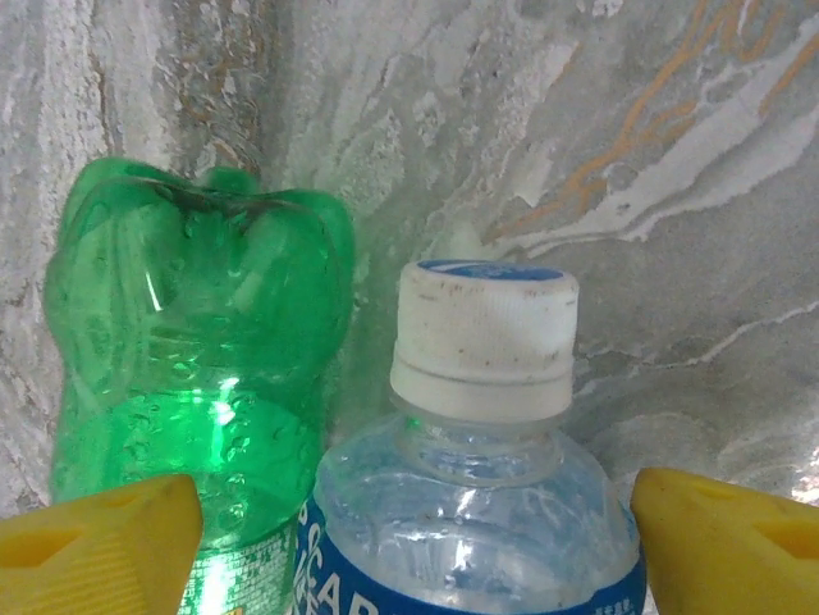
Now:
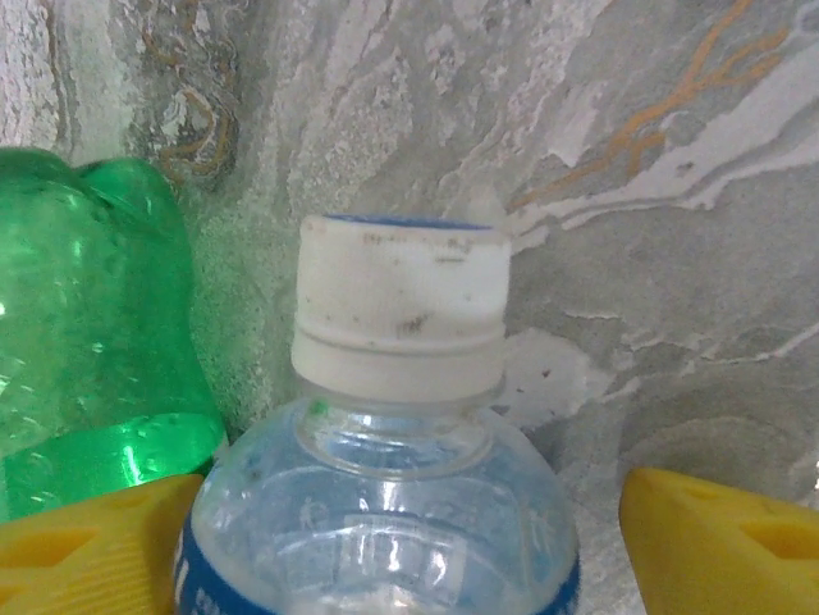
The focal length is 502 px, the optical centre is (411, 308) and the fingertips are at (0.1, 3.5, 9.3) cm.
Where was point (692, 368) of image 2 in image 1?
[637, 372]
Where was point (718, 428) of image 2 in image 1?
[660, 422]
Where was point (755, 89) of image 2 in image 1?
[674, 145]
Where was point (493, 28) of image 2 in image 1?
[467, 95]
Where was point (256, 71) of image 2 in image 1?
[275, 126]
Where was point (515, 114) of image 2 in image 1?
[486, 164]
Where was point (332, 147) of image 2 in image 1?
[338, 190]
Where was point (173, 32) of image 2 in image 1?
[205, 94]
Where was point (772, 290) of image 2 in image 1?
[696, 307]
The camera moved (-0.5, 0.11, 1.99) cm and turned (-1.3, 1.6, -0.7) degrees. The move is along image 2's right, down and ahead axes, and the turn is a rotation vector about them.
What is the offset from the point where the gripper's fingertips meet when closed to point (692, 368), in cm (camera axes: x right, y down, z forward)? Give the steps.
Match in image 1: (637, 372)
Lens distortion: small
Without the rotation = (637, 372) rotated by (1.3, -1.6, 0.7) degrees = (619, 362)
Parallax in x = 619 − 692 = -73 px
Pixels from centre = 619 − 411 = 208 px
Depth = (focal length × move right − pixels from centre × move ahead) / parallax = (502 × (-0.5) − 208 × 1.99) / (-73) = (-251 − 413.92) / (-73) = -664.92 / (-73) = 9.1 cm
Right of the camera = (x − centre x) × depth / focal length = (692 − 411) × 9.1 / 502 = 5.1 cm
Down from the camera = (y − centre y) × depth / focal length = (368 − 308) × 9.1 / 502 = 1.1 cm
From the fingertips = (right, down, depth) − fingertips = (5.1, 1.1, 9.1) − (0.1, 3.5, 9.3) = (5.0, -2.4, -0.2) cm
Is that point where the fingertips would close? no
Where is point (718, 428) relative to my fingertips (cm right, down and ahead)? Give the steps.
Match in image 1: (660, 422)
Lens distortion: small
Without the rotation = (660, 422) rotated by (1.3, -1.6, 0.7) degrees = (640, 412)
Parallax in x = 640 − 718 = -78 px
Pixels from centre = 640 − 411 = 229 px
Depth = (focal length × move right − pixels from centre × move ahead) / parallax = (502 × (-0.5) − 229 × 1.99) / (-78) = (-251 − 455.71) / (-78) = -706.71 / (-78) = 9.1 cm
Right of the camera = (x − centre x) × depth / focal length = (718 − 411) × 9.1 / 502 = 5.6 cm
Down from the camera = (y − centre y) × depth / focal length = (428 − 308) × 9.1 / 502 = 2.2 cm
From the fingertips = (right, down, depth) − fingertips = (5.6, 2.2, 9.1) − (0.1, 3.5, 9.3) = (5.5, -1.3, -0.2) cm
Is that point where the fingertips would close? no
